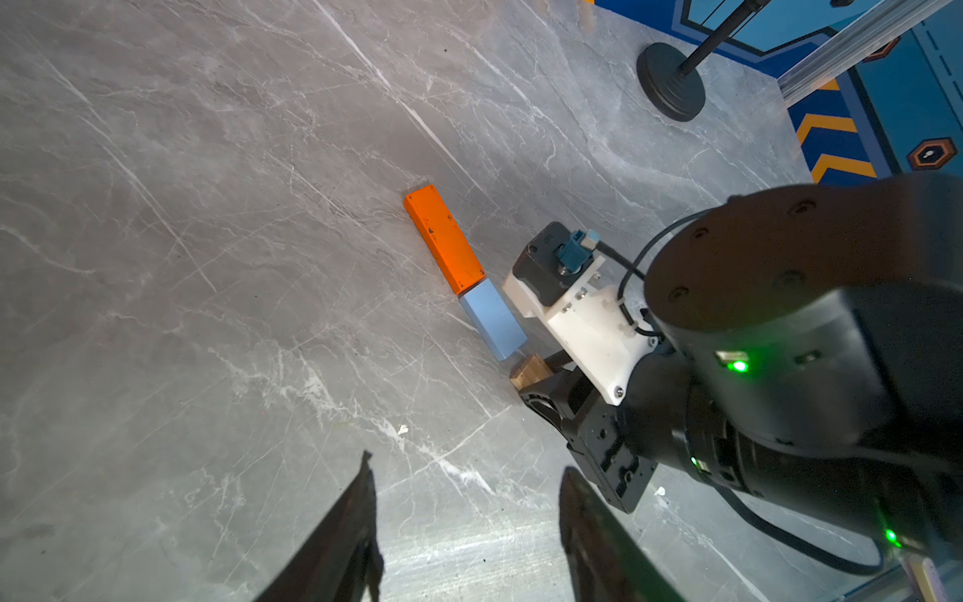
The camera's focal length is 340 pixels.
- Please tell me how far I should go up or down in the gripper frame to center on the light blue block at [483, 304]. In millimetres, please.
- Down by 45 mm.
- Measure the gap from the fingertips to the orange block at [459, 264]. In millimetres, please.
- 203 mm.
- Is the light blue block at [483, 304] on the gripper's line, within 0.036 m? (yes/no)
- No.
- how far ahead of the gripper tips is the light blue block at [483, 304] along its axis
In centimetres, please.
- 19 cm.
